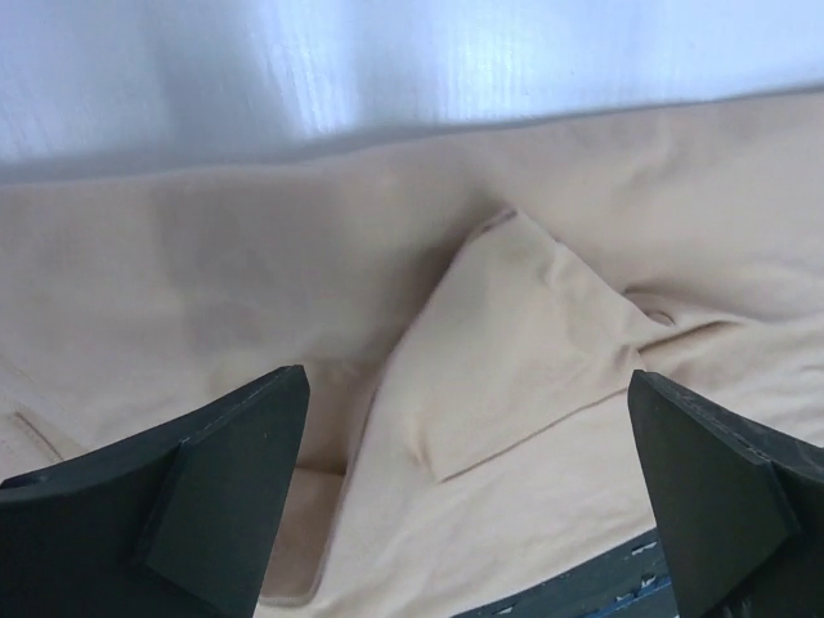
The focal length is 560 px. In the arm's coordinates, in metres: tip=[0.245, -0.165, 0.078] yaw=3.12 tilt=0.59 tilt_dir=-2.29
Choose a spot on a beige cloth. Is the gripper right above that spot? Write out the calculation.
Beige cloth: at (758, 247)
Going straight down, the gripper lands at: (397, 295)
Offset right in the picture ≈ 0.179 m
Offset up in the picture ≈ -0.005 m, ignoring height (the point only appears above the landing spot because of the viewpoint)
Picture right, in the arm's axes = (cos(yaw), sin(yaw)) = (cos(3.12), sin(3.12)) = (-1.000, 0.022)
Picture up, in the arm's axes = (-sin(yaw), cos(yaw)) = (-0.022, -1.000)
Move = offset right × picture right + offset up × picture up = 0.179 × (-1.000, 0.022) + (-0.005) × (-0.022, -1.000) = (-0.179, 0.009) m
New position = tip + move = (0.245, -0.165) + (-0.179, 0.009) = (0.066, -0.156) m
Length of the move = √((-0.179)² + 0.009²) = 0.179 m
Lined up (within 0.02 m)? 0.179 ≥ 0.02, so no
